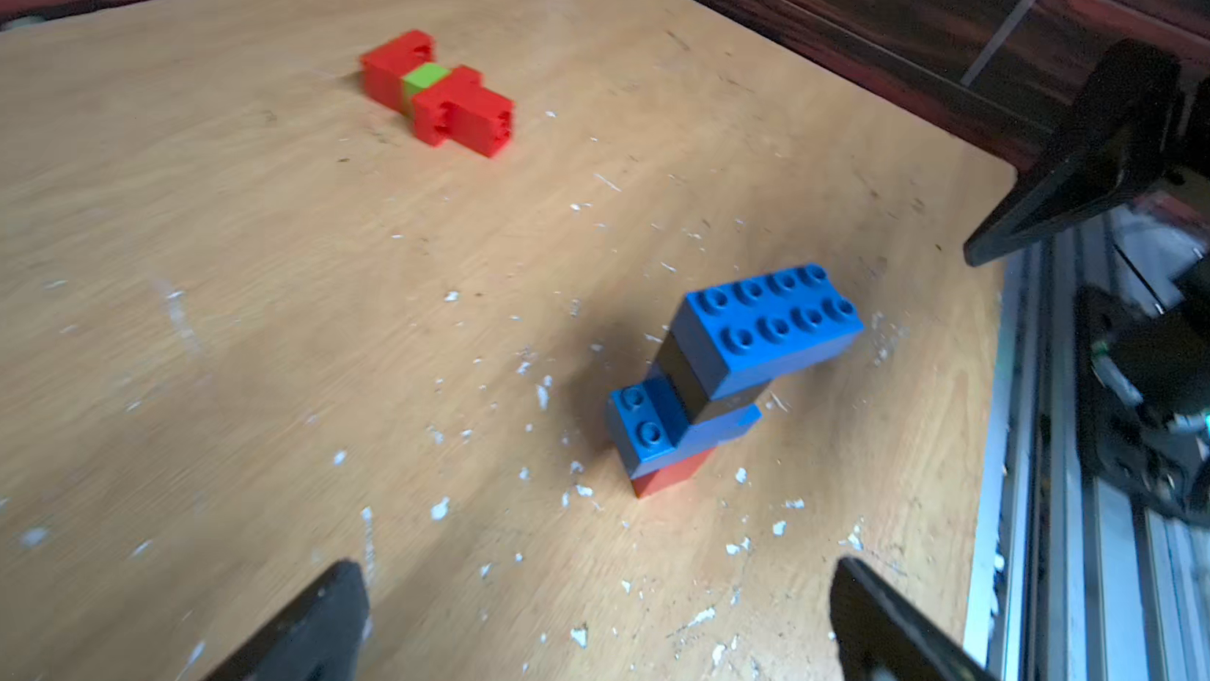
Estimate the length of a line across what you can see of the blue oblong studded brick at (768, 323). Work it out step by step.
Actual span ~ 6.4 cm
Endpoints: (684, 352), (844, 298)
Span in the image = sqrt((844 - 684)**2 + (352 - 298)**2) = 169 px
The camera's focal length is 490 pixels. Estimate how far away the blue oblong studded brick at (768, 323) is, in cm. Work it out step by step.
Distance from the camera = focal length * actual span / span in the image = 490 * 6.4 / 169 = 18.6 cm
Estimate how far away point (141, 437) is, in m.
0.213
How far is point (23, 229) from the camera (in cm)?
25.9
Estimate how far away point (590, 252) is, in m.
0.338
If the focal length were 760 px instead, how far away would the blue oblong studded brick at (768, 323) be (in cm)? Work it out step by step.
Distance from the camera = focal length * actual span / span in the image = 760 * 6.4 / 169 = 28.8 cm
